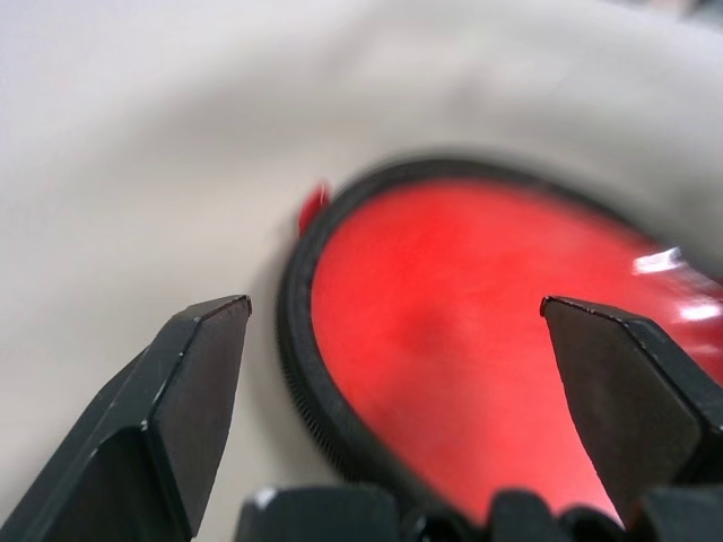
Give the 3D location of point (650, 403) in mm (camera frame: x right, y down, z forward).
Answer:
(44, 20, 67)

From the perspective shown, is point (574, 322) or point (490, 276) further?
point (490, 276)

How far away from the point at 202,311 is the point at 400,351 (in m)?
0.078

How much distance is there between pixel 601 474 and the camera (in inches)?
3.10

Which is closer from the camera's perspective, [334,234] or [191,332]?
[191,332]

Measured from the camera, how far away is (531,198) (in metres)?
0.229

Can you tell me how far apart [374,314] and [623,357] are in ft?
0.290

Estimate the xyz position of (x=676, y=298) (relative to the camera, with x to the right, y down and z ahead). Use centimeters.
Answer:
(14.5, 1.2, 20.2)

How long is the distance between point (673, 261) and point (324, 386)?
0.192m

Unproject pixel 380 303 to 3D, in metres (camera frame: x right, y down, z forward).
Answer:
(0.007, 0.011, 0.156)

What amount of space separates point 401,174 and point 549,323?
129 mm

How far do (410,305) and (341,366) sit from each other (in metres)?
0.034

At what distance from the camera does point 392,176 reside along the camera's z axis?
212 millimetres

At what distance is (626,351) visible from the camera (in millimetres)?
74

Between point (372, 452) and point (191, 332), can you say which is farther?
point (372, 452)

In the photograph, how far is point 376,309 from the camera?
0.506 feet

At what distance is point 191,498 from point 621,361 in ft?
0.239

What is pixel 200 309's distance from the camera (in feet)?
0.272

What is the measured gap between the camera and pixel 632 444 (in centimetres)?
7.1

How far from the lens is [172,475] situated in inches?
2.44

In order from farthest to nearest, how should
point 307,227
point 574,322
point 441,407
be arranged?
1. point 307,227
2. point 441,407
3. point 574,322

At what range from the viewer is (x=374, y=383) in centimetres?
13.8

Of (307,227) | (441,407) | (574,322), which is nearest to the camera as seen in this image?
(574,322)
